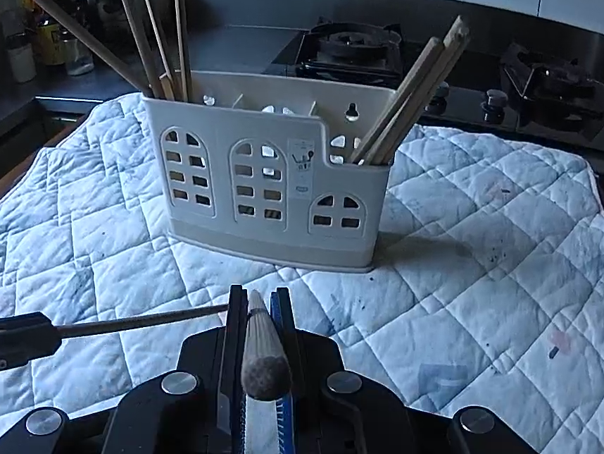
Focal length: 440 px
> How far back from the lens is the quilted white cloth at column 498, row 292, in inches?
12.6 in
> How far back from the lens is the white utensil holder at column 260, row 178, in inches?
12.7 in
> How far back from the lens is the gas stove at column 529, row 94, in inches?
26.5 in
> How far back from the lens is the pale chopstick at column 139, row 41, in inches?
11.3 in
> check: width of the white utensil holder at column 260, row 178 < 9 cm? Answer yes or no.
no
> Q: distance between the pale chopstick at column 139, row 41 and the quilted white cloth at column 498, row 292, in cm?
34.9 cm
